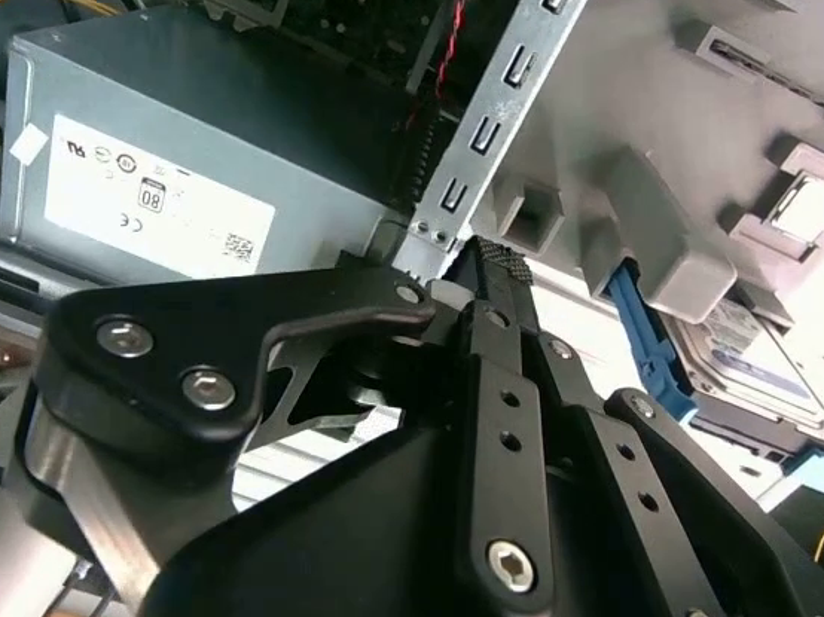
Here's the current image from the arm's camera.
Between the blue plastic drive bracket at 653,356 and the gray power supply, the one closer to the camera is the gray power supply.
